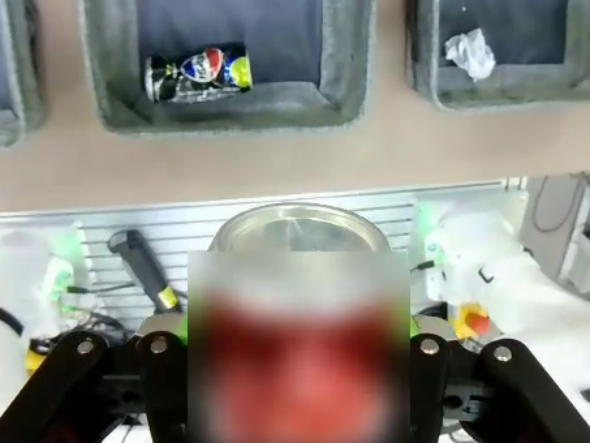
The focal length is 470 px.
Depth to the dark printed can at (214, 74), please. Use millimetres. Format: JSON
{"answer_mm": 482}
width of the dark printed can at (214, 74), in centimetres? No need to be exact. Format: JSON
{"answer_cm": 5}
